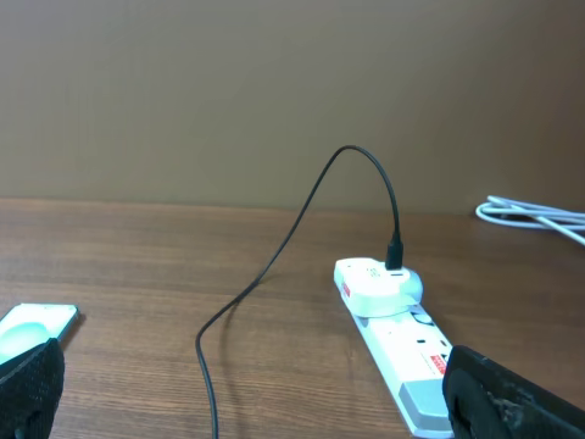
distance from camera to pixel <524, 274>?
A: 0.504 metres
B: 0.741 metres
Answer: A
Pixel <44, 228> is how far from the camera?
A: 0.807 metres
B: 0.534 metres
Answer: B
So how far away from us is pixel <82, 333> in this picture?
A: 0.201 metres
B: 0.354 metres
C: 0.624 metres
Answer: B
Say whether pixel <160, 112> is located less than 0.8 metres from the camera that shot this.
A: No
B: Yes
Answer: B
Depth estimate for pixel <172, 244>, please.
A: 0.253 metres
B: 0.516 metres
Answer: B
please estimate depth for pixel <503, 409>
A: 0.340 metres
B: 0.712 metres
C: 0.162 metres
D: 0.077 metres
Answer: D
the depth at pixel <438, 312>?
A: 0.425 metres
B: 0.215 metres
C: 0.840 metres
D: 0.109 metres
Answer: A
